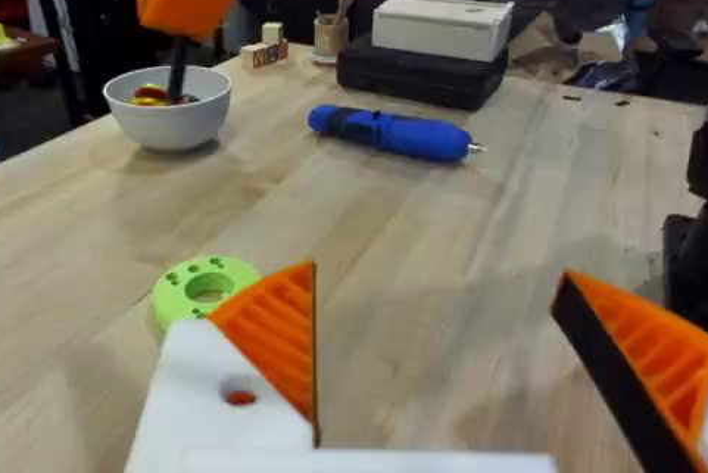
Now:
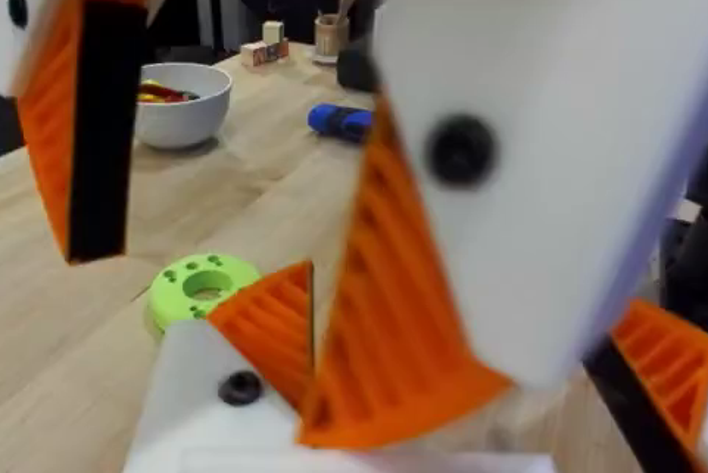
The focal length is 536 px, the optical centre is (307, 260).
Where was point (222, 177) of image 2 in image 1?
[224, 179]
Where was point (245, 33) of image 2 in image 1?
[244, 34]
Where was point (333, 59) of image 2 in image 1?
[332, 59]
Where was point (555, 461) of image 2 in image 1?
[557, 461]
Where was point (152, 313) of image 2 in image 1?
[155, 316]
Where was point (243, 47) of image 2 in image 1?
[243, 49]
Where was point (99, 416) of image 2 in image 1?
[103, 419]
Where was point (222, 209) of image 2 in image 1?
[224, 212]
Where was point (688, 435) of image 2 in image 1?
[689, 435]
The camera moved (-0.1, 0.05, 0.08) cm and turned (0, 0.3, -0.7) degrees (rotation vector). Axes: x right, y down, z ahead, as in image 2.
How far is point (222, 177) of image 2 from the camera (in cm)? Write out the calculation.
Same point in image 1: (224, 179)
Lens distortion: small
Without the rotation = (224, 179) rotated by (0, -0.3, 0.7) degrees = (222, 178)
Parallax in y = 178 - 177 = 1 px, too small to triangulate
Depth: about 60.5 cm
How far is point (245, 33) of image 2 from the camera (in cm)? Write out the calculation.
Same point in image 1: (244, 34)
Lens distortion: small
Without the rotation = (244, 34) rotated by (0, -0.3, 0.7) degrees = (244, 33)
Parallax in x = 244 - 245 = -1 px, too small to triangulate
Depth: about 250.3 cm
